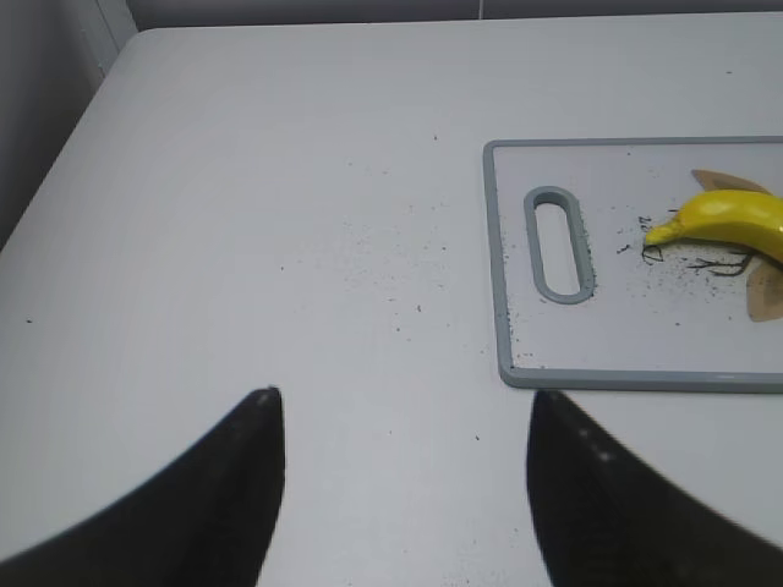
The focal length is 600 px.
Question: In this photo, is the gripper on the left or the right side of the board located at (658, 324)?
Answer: left

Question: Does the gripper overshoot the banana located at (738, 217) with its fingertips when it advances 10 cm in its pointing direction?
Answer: nope

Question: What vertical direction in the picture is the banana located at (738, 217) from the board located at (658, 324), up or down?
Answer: up

